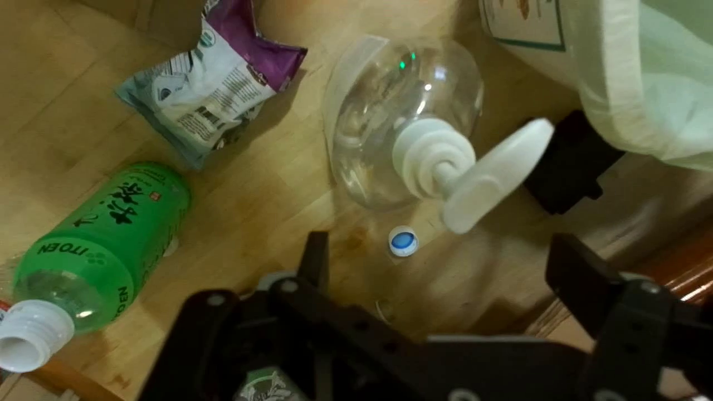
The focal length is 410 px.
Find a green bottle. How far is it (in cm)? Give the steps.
Pixel: (106, 239)
Edges: (54, 228), (123, 311)
Size in the image = sqrt((123 - 54)^2 + (311 - 228)^2) = 108 px
Real size: about 6.4 cm
Depth = focal length * real size / size in the image = 410 * 6.4 / 108 = 24.3 cm
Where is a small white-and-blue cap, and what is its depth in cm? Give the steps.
Pixel: (404, 241)
Edges: (388, 241), (418, 241)
Size in the image = 418 - 388 = 30 px
Real size: about 3.2 cm
Depth = focal length * real size / size in the image = 410 * 3.2 / 30 = 43.7 cm
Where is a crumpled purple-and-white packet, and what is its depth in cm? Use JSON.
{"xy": [217, 83], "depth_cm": 29.2}
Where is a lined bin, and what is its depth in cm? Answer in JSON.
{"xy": [620, 72], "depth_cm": 17.9}
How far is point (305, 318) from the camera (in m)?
0.10
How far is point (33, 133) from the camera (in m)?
0.35
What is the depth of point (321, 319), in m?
0.09
